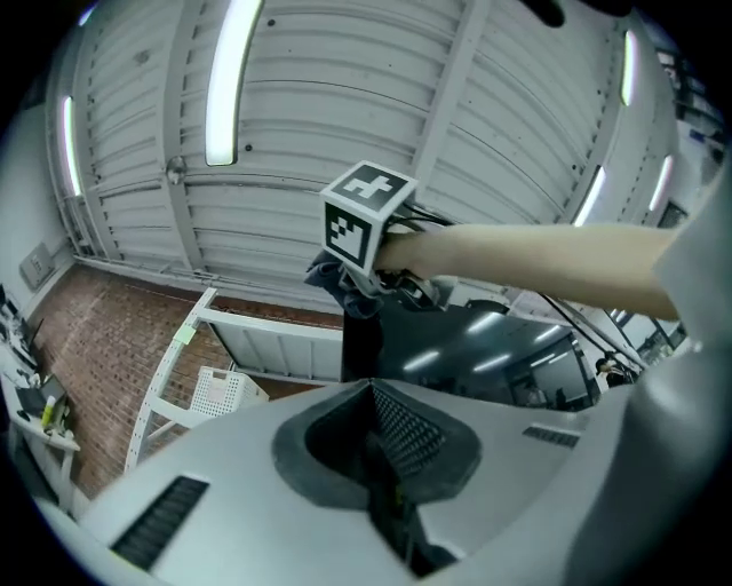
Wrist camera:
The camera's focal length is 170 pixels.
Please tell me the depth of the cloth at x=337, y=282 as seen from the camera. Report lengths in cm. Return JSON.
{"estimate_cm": 27.2}
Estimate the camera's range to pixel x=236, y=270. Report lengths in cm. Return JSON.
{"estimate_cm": 164.5}
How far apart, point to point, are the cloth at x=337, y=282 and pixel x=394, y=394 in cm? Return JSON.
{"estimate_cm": 20.7}
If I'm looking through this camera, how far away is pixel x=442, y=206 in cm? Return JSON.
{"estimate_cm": 133.9}
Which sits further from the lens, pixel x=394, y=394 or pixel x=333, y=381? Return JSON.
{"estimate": "pixel x=333, y=381"}
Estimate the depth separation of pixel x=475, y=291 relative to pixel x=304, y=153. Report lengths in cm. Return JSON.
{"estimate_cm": 55.6}
